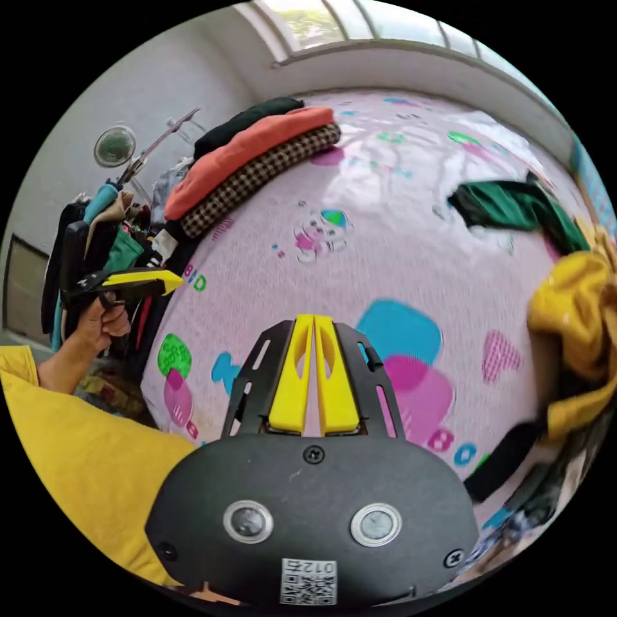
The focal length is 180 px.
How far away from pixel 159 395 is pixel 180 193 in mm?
590

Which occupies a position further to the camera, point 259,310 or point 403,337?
point 259,310

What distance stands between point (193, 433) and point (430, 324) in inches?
20.87

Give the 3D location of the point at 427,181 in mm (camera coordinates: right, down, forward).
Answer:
(288, -323, 311)

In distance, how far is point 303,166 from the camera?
446 millimetres

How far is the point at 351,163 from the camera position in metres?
0.395

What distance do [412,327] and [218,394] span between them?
1.255ft

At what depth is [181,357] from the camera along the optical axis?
379mm

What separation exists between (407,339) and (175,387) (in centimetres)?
52.3

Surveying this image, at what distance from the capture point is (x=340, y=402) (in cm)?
6.6

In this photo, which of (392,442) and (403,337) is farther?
(403,337)

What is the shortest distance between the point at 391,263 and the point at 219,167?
49.1 cm

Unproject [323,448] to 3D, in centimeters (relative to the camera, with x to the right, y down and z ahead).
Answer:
(0.4, 4.0, 4.5)

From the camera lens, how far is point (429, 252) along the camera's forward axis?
0.275 meters

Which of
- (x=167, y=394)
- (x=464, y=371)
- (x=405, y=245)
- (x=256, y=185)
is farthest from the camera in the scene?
(x=256, y=185)

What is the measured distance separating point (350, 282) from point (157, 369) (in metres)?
0.570

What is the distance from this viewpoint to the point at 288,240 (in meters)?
0.374

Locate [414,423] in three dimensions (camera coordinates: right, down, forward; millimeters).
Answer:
(161, 167, 216)

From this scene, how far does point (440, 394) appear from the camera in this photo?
8.50 inches

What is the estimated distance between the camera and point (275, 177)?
46.3 cm

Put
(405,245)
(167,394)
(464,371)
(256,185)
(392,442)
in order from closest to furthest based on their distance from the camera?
(392,442) → (464,371) → (405,245) → (167,394) → (256,185)

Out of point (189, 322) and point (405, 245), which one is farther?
point (189, 322)

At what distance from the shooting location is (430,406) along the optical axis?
21.6cm
